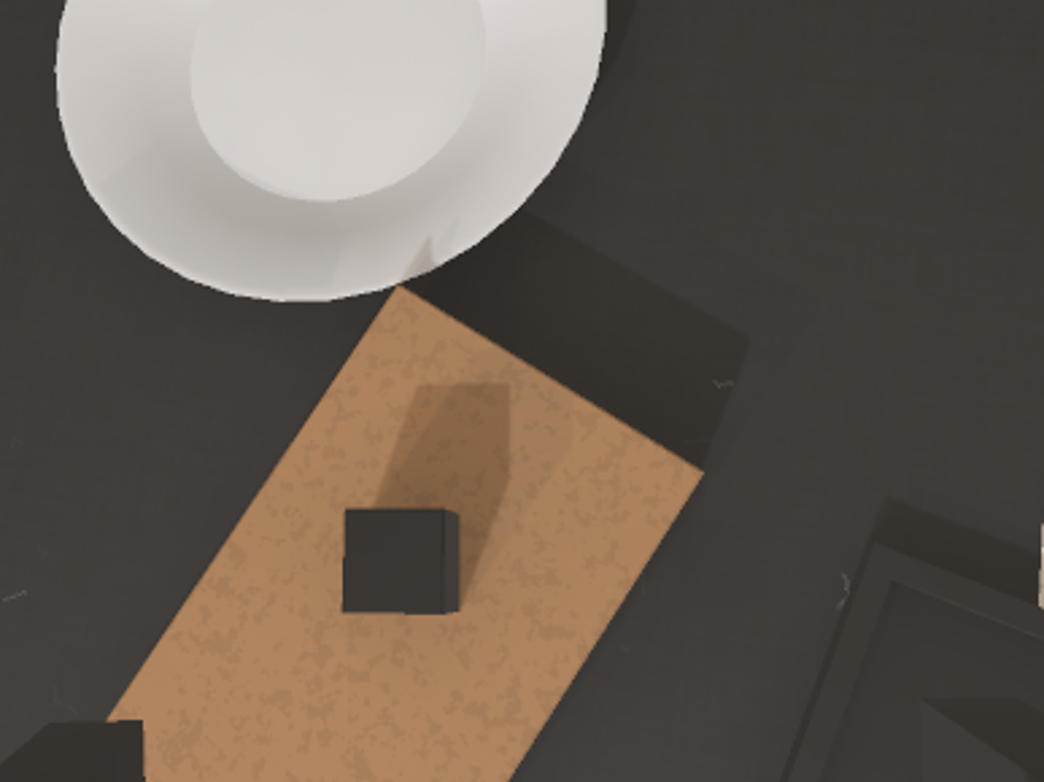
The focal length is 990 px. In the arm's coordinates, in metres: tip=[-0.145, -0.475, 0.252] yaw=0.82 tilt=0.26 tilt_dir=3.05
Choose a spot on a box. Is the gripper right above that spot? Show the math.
Box: pixel (400, 691)
Going straight down, the gripper lands at: (579, 668)
Gap right in the picture ≈ -0.048 m
Gap up in the picture ≈ -0.003 m
Picture right, in the arm's axes = (cos(yaw), sin(yaw)) = (cos(0.82), sin(0.82)) = (0.682, 0.731)
Picture up, in the arm's axes = (-sin(yaw), cos(yaw)) = (-0.731, 0.682)
Move = gap right * picture right + gap up * picture up = -0.048 * (0.682, 0.731) + (-0.003) * (-0.731, 0.682) = (-0.031, -0.037) m
New position = tip + move = (-0.145, -0.475) + (-0.031, -0.037) = (-0.176, -0.512) m
Distance to move = sqrt((-0.031)^2 + (-0.037)^2) = 0.048 m
Lined up (within 0.02 m)? 0.048 >= 0.02, so no
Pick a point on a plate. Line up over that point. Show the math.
Plate: pixel (330, 39)
Going straight down, the gripper lands at: (579, 668)
Gap right in the picture ≈ -0.075 m
Gap up in the picture ≈ 0.217 m
Picture right, in the arm's axes = (cos(yaw), sin(yaw)) = (cos(0.82), sin(0.82)) = (0.682, 0.731)
Picture up, in the arm's axes = (-sin(yaw), cos(yaw)) = (-0.731, 0.682)
Move = gap right * picture right + gap up * picture up = -0.075 * (0.682, 0.731) + 0.217 * (-0.731, 0.682) = (-0.210, 0.093) m
New position = tip + move = (-0.145, -0.475) + (-0.210, 0.093) = (-0.355, -0.382) m
Distance to move = sqrt((-0.210)^2 + 0.093^2) = 0.230 m
Already lined up (within 0.02 m)? 0.230 >= 0.02, so no
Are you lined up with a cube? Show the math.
Cube: pixel (400, 562)
Going straight down, the gripper lands at: (579, 668)
Gap right in the picture ≈ -0.042 m
Gap up in the picture ≈ 0.032 m
Picture right, in the arm's axes = (cos(yaw), sin(yaw)) = (cos(0.82), sin(0.82)) = (0.682, 0.731)
Picture up, in the arm's axes = (-sin(yaw), cos(yaw)) = (-0.731, 0.682)
Move = gap right * picture right + gap up * picture up = -0.042 * (0.682, 0.731) + 0.032 * (-0.731, 0.682) = (-0.052, -0.009) m
New position = tip + move = (-0.145, -0.475) + (-0.052, -0.009) = (-0.197, -0.484) m
Distance to move = sqrt((-0.052)^2 + (-0.009)^2) = 0.053 m
Lined up (within 0.02 m)? 0.053 >= 0.02, so no
